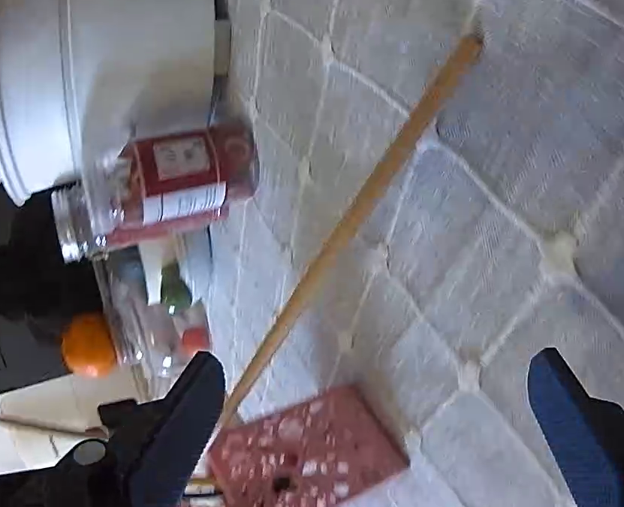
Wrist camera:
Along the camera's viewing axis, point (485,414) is 176 mm out.
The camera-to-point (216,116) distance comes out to 354 mm.
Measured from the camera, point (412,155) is 175 mm away.
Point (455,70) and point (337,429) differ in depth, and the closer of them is point (455,70).
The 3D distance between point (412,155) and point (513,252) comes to 57 mm.
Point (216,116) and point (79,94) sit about 119 mm from each other.
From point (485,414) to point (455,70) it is 137 mm.
